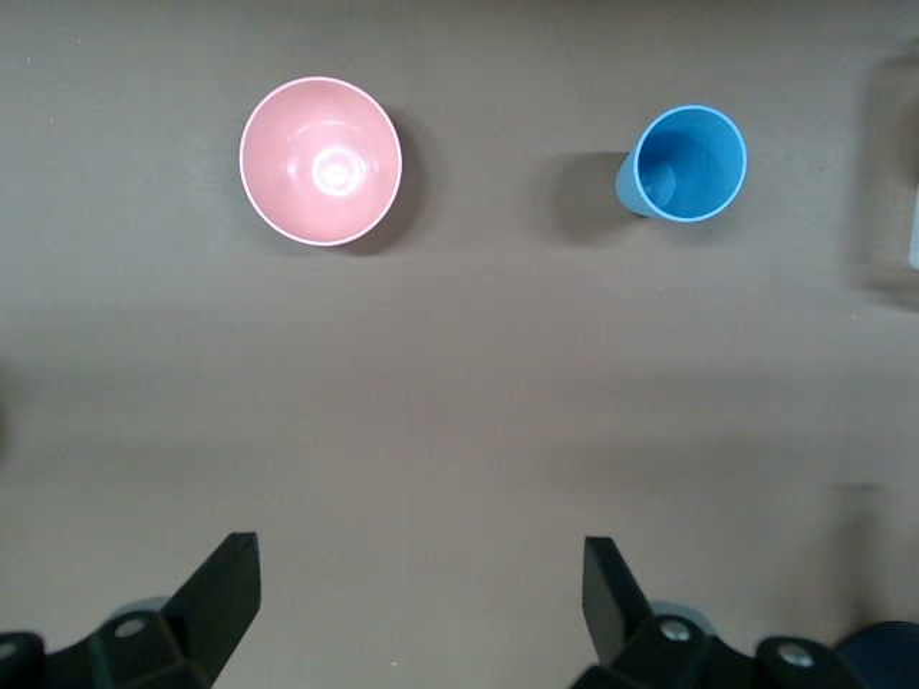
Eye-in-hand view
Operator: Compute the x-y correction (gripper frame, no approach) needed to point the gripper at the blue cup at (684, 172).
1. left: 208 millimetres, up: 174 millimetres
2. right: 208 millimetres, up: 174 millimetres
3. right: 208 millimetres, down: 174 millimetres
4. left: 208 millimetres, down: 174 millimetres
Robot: 2
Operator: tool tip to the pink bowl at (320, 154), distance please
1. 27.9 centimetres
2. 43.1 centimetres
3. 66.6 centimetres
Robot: 2
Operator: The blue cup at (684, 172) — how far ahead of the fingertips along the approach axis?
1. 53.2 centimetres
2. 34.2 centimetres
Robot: 2
